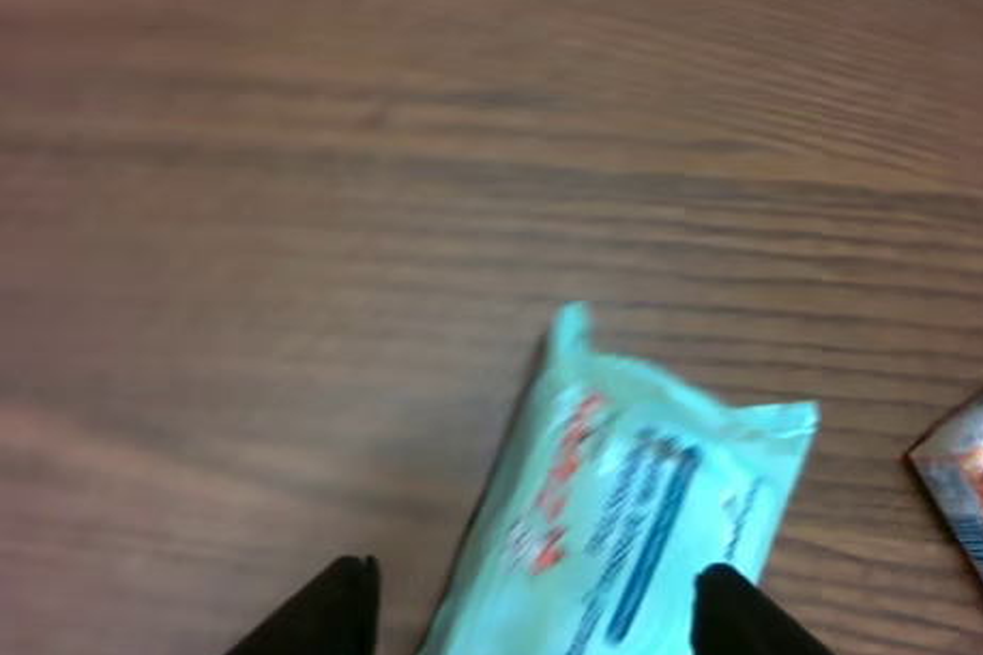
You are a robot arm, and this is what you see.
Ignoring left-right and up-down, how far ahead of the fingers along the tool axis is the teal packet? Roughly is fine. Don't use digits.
seven centimetres
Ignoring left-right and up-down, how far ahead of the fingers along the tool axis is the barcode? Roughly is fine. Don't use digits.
eight centimetres
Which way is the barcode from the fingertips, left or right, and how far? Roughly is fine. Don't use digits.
right: twelve centimetres
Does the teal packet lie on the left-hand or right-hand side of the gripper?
right
